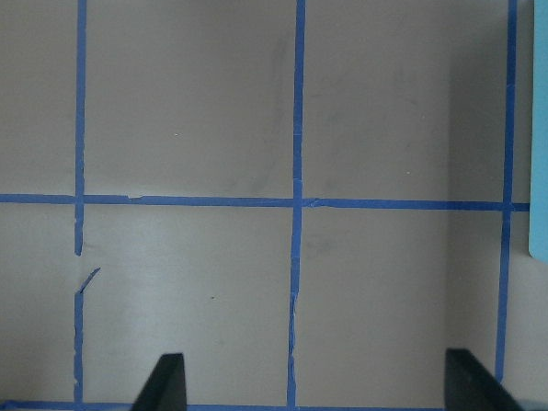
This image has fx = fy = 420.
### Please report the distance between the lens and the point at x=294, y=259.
0.484 m from the camera.

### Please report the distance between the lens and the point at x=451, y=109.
0.473 m from the camera.

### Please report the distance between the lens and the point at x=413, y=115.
0.474 m from the camera.

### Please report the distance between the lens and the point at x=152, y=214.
0.485 m from the camera.

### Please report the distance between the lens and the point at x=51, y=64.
0.478 m from the camera.

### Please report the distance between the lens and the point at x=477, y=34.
0.469 m from the camera.

